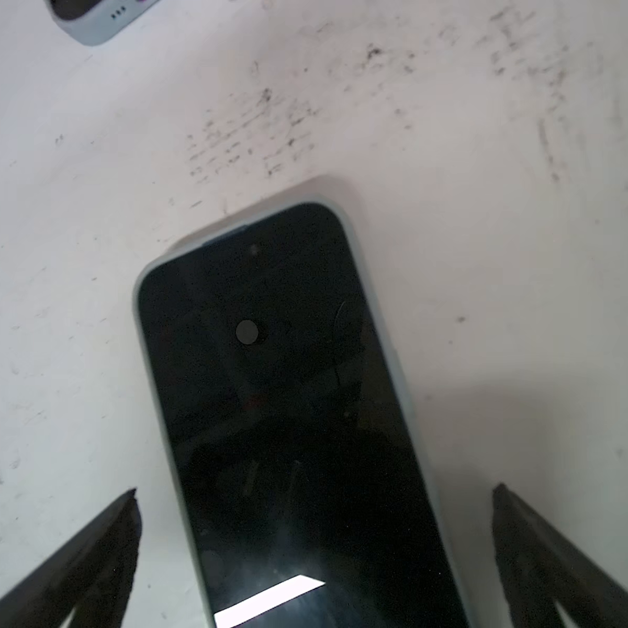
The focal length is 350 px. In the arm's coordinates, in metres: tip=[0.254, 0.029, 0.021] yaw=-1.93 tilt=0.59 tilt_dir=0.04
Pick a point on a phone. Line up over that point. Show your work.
Phone: pixel (316, 541)
Going straight down, the gripper lands at: (323, 500)
Offset right in the picture ~ -0.002 m
Offset up in the picture ~ -0.011 m
Picture right, in the arm's axes = (cos(yaw), sin(yaw)) = (cos(-1.93), sin(-1.93)) = (-0.352, -0.936)
Picture up, in the arm's axes = (-sin(yaw), cos(yaw)) = (0.936, -0.352)
Move = offset right * picture right + offset up * picture up = -0.002 * (-0.352, -0.936) + (-0.011) * (0.936, -0.352) = (-0.010, 0.006) m
Goal = tip + move = (0.254, 0.029) + (-0.010, 0.006) = (0.244, 0.035) m
Length of the move = sqrt((-0.010)**2 + 0.006**2) = 0.012 m
Lined up before the move (within 0.02 m)? 0.012 < 0.02, so yes
